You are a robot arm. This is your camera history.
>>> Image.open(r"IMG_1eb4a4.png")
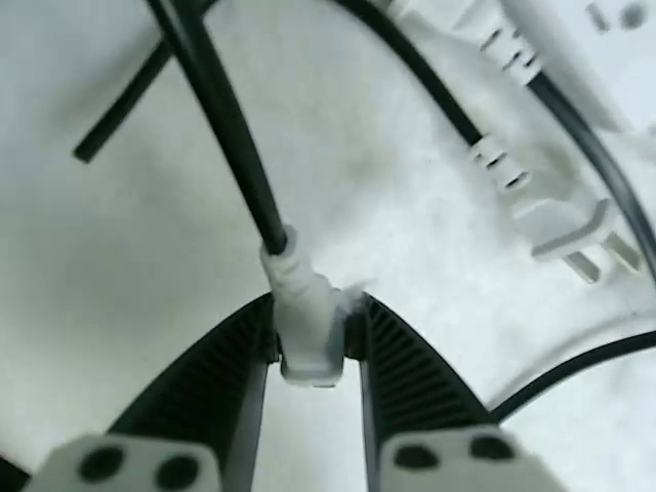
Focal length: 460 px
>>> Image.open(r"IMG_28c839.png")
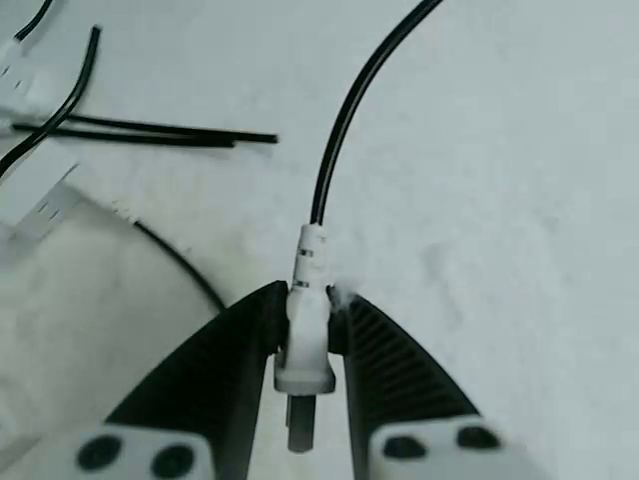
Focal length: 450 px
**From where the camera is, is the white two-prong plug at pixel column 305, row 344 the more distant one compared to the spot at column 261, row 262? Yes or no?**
No.

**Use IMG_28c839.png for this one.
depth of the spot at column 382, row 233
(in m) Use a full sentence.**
The camera sees the spot at column 382, row 233 at a depth of 0.228 m.

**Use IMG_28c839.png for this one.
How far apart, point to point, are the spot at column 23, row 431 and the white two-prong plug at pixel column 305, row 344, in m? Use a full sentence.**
The vector from the spot at column 23, row 431 to the white two-prong plug at pixel column 305, row 344 has a length of 0.167 m.

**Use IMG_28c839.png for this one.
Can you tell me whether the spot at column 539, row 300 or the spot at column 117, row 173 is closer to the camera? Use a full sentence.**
Between the spot at column 539, row 300 and the spot at column 117, row 173, the one closer to the camera is the spot at column 539, row 300.

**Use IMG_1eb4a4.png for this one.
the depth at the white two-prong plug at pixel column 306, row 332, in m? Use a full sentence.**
Measured from the camera, the white two-prong plug at pixel column 306, row 332 is 0.119 m away.

